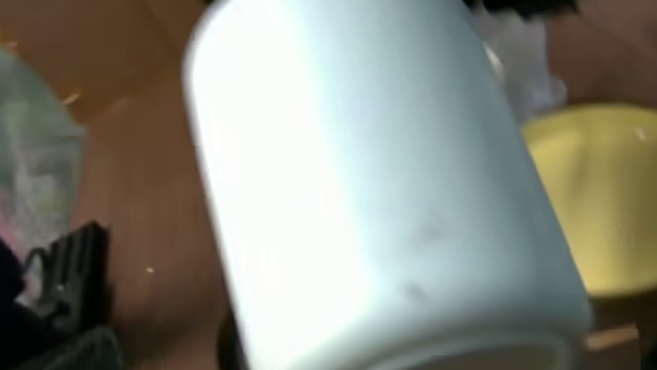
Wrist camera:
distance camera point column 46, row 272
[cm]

Point column 46, row 272 sits about 59.7 centimeters away.

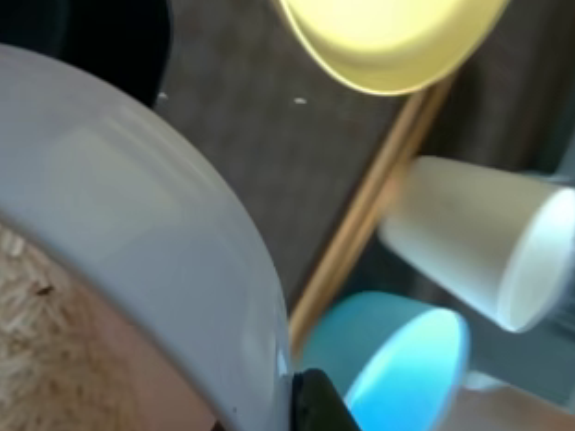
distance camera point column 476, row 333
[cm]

Point column 476, row 333 sits about 45.0 centimeters away.

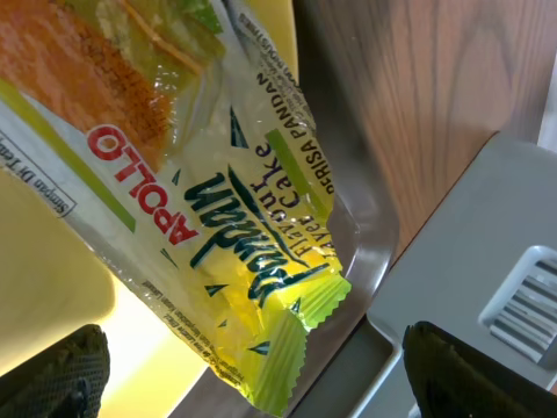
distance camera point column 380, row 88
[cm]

Point column 380, row 88 sits about 15.4 centimeters away.

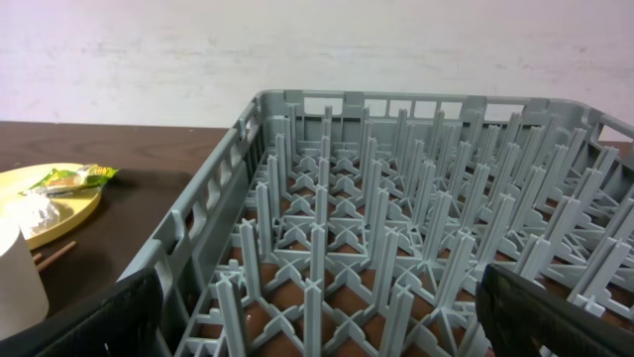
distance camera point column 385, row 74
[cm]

Point column 385, row 74 sits about 55.7 centimeters away.

